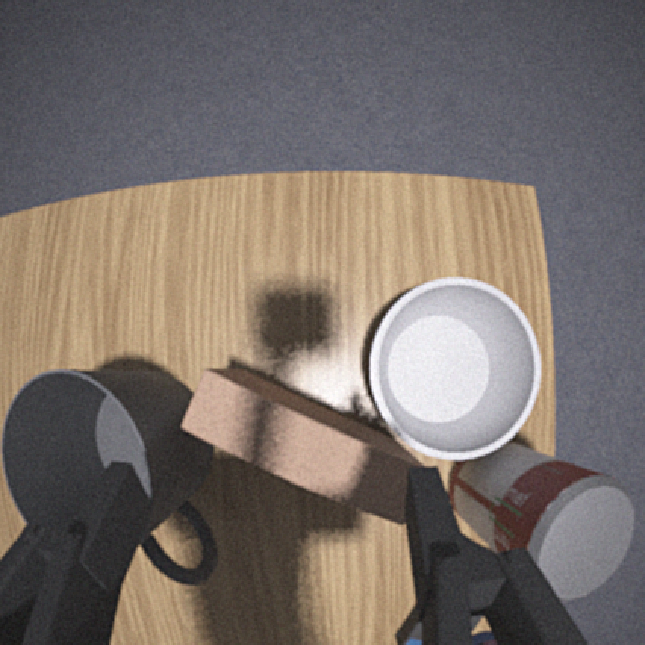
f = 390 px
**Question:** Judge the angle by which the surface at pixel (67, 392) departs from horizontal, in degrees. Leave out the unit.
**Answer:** 90

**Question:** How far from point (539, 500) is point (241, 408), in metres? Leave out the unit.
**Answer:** 0.140

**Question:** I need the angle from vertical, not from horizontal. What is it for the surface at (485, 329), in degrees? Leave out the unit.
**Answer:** 25

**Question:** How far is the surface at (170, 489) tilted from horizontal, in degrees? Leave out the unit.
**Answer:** 90

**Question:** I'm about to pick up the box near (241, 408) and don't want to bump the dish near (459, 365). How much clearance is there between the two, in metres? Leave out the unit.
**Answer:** 0.003

